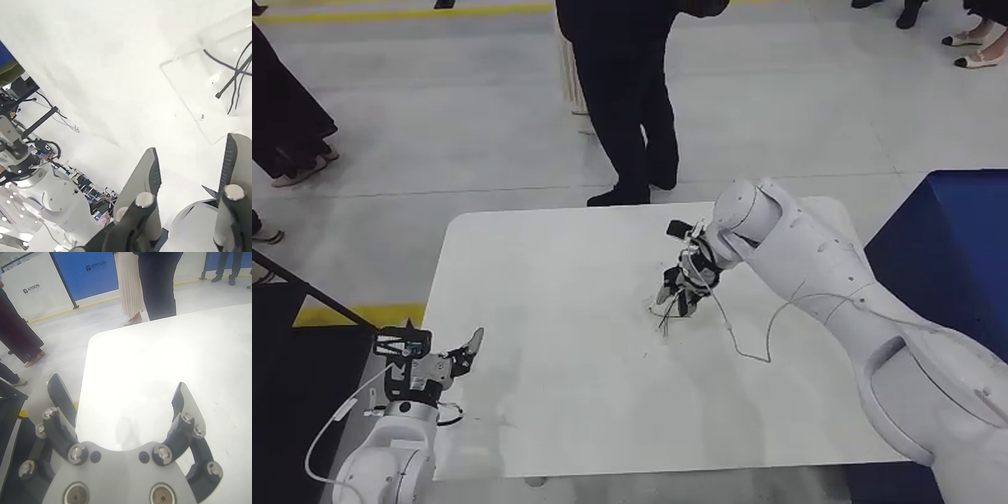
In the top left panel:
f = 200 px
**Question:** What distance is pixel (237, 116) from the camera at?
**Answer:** 175 millimetres

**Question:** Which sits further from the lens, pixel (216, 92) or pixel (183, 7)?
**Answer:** pixel (216, 92)

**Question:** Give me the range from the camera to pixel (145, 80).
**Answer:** 242 millimetres

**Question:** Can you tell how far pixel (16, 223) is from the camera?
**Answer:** 5224 millimetres

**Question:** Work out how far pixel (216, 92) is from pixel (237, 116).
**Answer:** 32 millimetres

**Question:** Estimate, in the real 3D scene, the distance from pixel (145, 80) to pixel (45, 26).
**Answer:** 173 millimetres

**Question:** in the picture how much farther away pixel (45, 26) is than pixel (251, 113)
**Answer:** 158 millimetres

